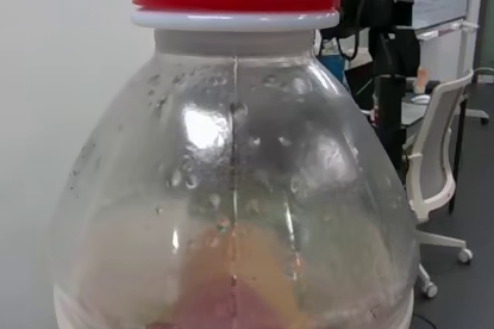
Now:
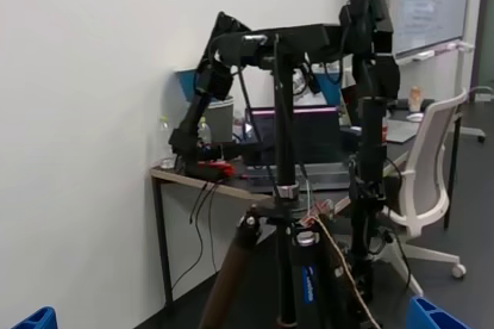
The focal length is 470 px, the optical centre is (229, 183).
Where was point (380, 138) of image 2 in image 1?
[399, 119]
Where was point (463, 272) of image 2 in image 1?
[469, 257]
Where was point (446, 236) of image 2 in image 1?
[454, 220]
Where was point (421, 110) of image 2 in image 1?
[427, 91]
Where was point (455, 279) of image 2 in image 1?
[461, 264]
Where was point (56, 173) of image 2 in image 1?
[52, 162]
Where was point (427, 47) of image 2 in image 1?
[431, 27]
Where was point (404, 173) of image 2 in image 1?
[410, 156]
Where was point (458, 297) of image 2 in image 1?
[466, 282]
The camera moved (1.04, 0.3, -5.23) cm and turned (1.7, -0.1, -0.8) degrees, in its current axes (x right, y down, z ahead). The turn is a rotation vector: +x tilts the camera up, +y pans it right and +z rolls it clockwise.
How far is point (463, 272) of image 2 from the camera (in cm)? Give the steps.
Match in image 1: (469, 257)
Lens distortion: small
Corrected for the turn = (469, 257) rotated by (-1.7, 0.1, 0.8) degrees = (470, 275)
Disparity in x = 470 − 463 = 7 px, too small to triangulate
Depth by eye ≈ 226.8 cm
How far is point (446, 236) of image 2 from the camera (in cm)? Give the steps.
Match in image 1: (454, 220)
Lens distortion: small
Corrected for the turn = (454, 220) rotated by (-1.7, 0.1, 0.8) degrees = (455, 237)
Disparity in x = 455 − 446 = 9 px, too small to triangulate
Depth by eye ≈ 268.7 cm
